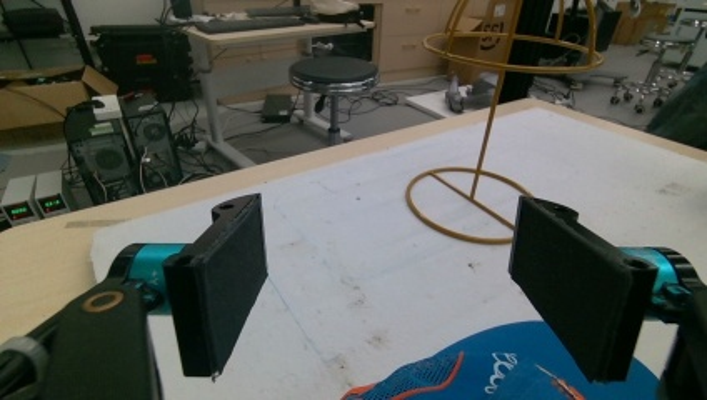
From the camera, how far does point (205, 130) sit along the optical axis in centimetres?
200.3

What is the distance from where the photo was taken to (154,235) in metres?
0.372

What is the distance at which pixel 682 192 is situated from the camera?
18.65 inches

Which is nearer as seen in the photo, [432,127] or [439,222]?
[439,222]

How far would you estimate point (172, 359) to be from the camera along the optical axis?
0.260 m

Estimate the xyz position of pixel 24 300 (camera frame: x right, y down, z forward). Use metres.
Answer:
(-0.290, 0.089, 0.316)

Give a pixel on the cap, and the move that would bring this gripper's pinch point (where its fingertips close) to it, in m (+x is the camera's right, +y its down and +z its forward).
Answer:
[491, 375], offset (0.065, 0.088, 0.081)

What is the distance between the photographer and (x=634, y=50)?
153.07 inches

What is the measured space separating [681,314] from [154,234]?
16.07 inches

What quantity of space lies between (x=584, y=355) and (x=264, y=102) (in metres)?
2.571

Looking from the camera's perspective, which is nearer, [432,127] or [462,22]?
[432,127]

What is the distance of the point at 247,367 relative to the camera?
25.7 centimetres

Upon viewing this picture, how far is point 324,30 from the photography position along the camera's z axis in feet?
5.008

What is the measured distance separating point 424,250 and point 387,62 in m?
2.879

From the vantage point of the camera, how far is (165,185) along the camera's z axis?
5.041ft

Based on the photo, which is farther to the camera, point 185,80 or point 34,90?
point 185,80

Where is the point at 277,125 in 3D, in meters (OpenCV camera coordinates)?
(-0.473, -0.461, 2.248)

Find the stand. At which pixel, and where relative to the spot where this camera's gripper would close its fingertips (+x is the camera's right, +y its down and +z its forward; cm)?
(469, 204), offset (13.0, -0.2, 32.2)

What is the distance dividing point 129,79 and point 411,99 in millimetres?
1895
